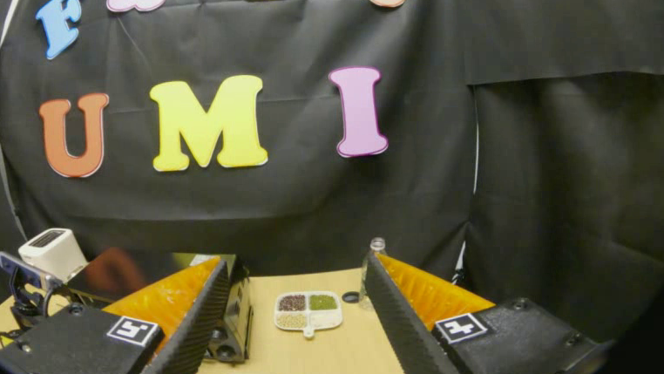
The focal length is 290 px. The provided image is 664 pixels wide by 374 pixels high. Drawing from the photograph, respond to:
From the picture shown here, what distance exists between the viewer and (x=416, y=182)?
92.0cm

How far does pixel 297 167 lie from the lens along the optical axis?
81.4 centimetres

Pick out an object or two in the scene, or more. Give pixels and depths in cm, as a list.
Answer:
- divided tray (308, 309): 62.9 cm

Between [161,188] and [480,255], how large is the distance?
113.5cm

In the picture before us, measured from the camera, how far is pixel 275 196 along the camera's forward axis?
815mm

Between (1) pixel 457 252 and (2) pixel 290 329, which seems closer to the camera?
(2) pixel 290 329

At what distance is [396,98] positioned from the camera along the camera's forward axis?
83.7cm

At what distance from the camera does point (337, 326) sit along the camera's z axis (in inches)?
23.14

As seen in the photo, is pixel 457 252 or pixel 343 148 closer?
pixel 343 148

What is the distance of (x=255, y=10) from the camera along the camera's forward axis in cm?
67.7

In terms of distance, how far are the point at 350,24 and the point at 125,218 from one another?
3.341 feet

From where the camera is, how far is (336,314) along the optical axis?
61.3cm

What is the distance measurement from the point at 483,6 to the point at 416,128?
0.565 metres

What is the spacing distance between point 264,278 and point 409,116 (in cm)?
73.3

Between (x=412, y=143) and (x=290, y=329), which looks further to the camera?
(x=412, y=143)

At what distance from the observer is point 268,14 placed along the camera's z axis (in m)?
0.691

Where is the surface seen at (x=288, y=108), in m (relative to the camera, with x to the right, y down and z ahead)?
(-0.125, -0.261, 0.784)

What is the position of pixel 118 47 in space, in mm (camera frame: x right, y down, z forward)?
(-656, -471, 563)
